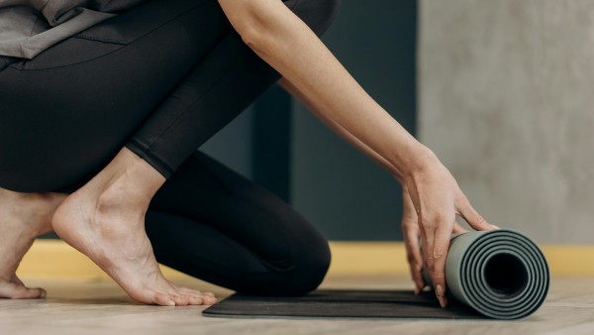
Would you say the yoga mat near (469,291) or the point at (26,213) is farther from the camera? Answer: point at (26,213)
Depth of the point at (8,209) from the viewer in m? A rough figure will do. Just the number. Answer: 2.0
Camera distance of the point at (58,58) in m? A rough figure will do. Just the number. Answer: 1.9
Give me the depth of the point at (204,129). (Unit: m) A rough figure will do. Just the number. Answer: 1.9
